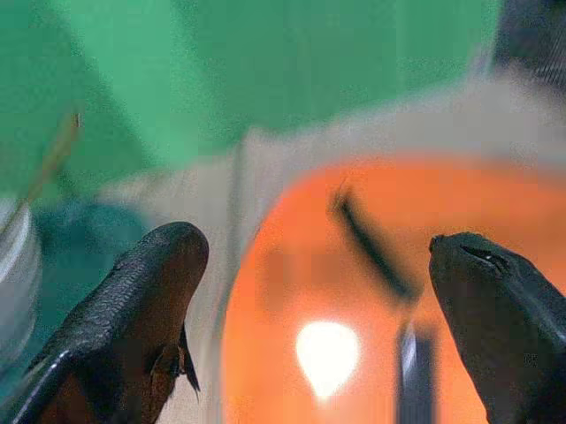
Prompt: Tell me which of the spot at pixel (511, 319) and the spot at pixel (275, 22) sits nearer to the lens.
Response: the spot at pixel (511, 319)

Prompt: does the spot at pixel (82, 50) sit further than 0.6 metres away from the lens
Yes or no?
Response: no

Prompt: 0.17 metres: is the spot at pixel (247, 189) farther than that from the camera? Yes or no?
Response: yes

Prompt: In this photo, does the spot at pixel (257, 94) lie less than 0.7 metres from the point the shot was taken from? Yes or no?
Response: yes

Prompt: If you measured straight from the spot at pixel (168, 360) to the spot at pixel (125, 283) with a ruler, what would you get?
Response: 0.021 metres

